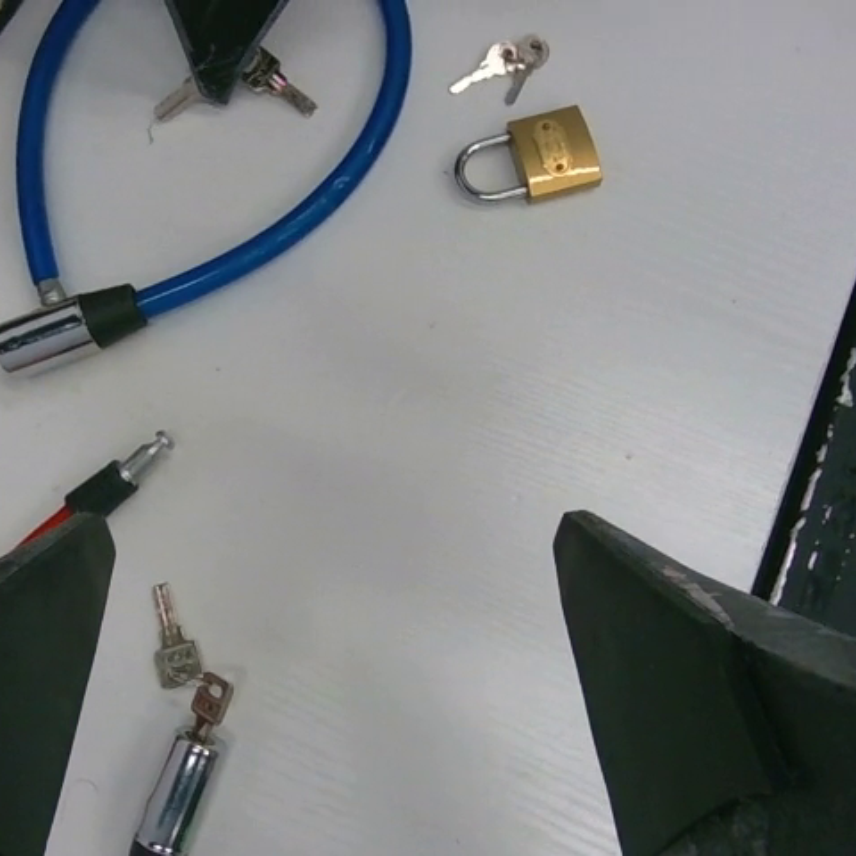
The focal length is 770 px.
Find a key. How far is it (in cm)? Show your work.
Pixel: (181, 664)
Edge pixels: (158, 586), (183, 684)
Apparent size = √((183 − 158)² + (684 − 586)²) = 101 px
True size ≈ 3.9 cm
Distance from the camera = focal length × true size / apparent size = 770 × 3.9 / 101 = 29.7 cm
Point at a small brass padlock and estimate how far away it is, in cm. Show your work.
Pixel: (548, 141)
Edge pixels: (454, 178), (593, 143)
Apparent size = √((593 − 454)² + (178 − 143)²) = 143 px
True size ≈ 5.8 cm
Distance from the camera = focal length × true size / apparent size = 770 × 5.8 / 143 = 31.2 cm
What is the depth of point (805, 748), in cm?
7.0
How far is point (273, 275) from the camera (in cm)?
33.2
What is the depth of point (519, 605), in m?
0.29
